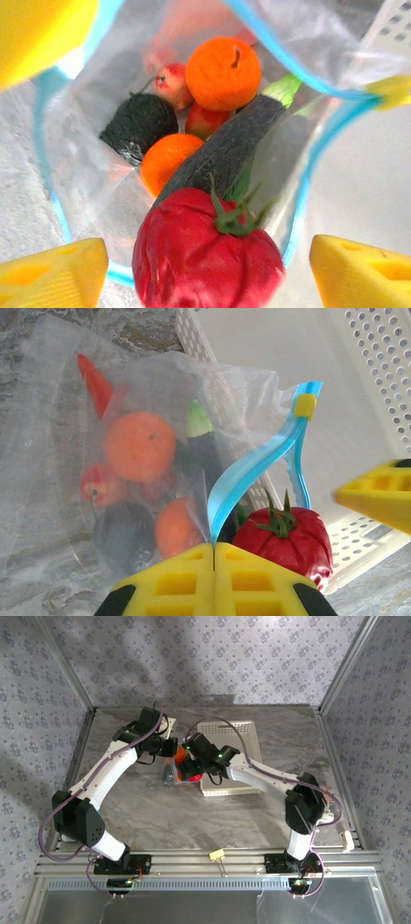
What's the approach distance from the fingertips to the pepper at (205, 256)? Report lengths in cm. Leave out the unit.
Answer: 0.6
Before grasping the pepper at (205, 256), what lateral and vertical alignment move is needed? Report lengths in cm.
Answer: left 0.1 and down 1.1
I need the distance between the fingertips and the small red fruit at (172, 86). Report lengths in cm. Leave out the unit.
Answer: 17.3
